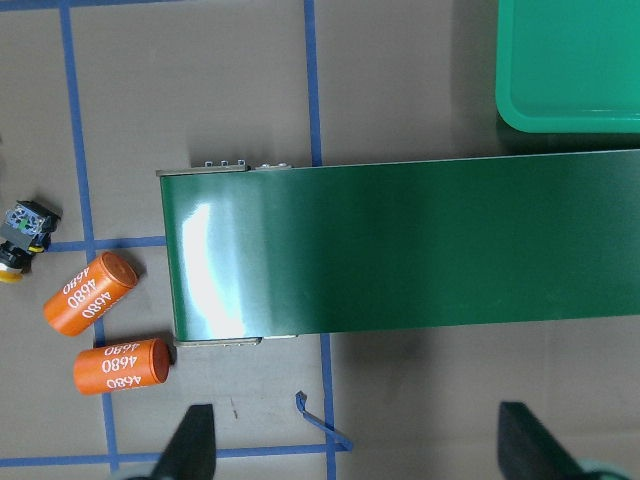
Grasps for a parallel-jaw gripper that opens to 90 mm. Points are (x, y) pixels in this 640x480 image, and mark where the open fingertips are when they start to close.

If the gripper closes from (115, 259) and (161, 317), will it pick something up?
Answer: No

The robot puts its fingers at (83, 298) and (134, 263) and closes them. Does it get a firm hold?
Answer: No

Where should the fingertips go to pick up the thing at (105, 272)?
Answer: [[73, 269], [117, 317]]

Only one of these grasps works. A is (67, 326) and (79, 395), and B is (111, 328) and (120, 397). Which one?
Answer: B

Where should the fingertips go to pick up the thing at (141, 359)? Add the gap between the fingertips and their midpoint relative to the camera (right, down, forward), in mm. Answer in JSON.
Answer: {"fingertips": [[120, 331], [131, 390]], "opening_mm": 64, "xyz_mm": [-206, 127, 480]}

